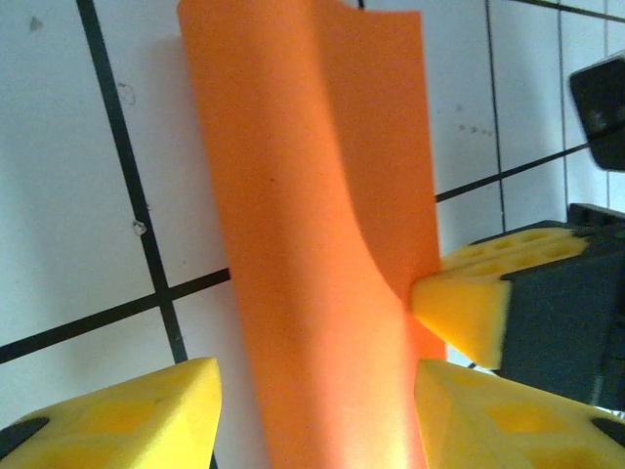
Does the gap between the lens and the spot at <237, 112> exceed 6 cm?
Yep.
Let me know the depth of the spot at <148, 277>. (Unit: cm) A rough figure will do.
Approx. 11 cm.
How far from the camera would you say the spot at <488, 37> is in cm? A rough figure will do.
Approx. 21 cm.
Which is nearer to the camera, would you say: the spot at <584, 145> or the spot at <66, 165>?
The spot at <66, 165>.
